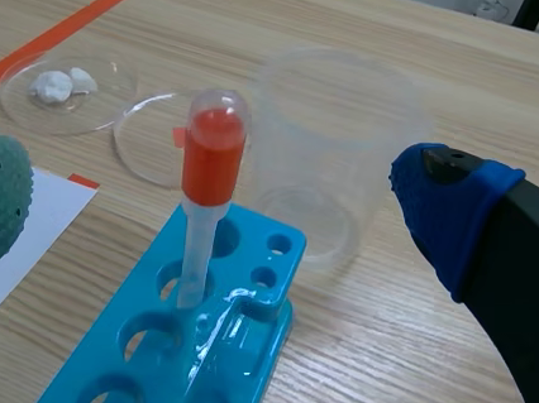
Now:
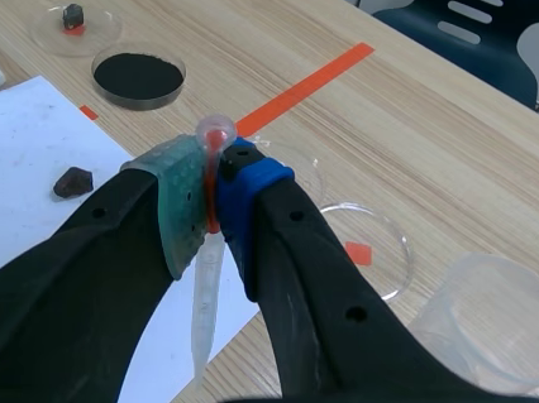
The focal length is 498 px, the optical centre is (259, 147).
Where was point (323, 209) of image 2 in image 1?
[137, 104]
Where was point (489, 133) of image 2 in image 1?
[312, 8]
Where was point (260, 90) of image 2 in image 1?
[46, 16]
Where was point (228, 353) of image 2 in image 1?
[35, 278]
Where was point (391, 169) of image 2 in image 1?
[214, 55]
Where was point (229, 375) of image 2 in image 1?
[40, 303]
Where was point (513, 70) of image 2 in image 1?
out of view
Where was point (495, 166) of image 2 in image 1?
[325, 32]
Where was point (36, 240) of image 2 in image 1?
out of view
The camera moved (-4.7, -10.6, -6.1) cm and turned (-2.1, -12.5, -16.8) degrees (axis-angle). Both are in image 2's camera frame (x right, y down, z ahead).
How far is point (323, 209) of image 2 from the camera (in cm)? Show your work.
Match in image 1: (137, 104)
Lens distortion: small
Corrected for the turn = (137, 104) rotated by (2.1, 12.5, 16.8) degrees = (266, 70)
Shift in y = 70 - 209 = -139 px
Pixels from centre = 70 - 147 = -77 px
Depth = (focal length * move down - pixels from centre * move ahead) / shift = (498 * (-10.6) - (-77) * (-6.1)) / (-139) = (-5278.8 - 469.7) / (-139) = -5748.5 / (-139) = 41.4 cm
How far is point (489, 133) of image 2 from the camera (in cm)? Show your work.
Match in image 1: (312, 8)
Lens distortion: small
Corrected for the turn = (312, 8) rotated by (2.1, 12.5, 16.8) degrees = (470, 19)
Shift in y = 19 - 133 = -114 px
Pixels from centre = 19 - 147 = -128 px
Depth = (focal length * move down - pixels from centre * move ahead) / shift = (498 * (-10.6) - (-128) * (-6.1)) / (-114) = (-5278.8 - 780.8) / (-114) = -6059.6 / (-114) = 53.2 cm
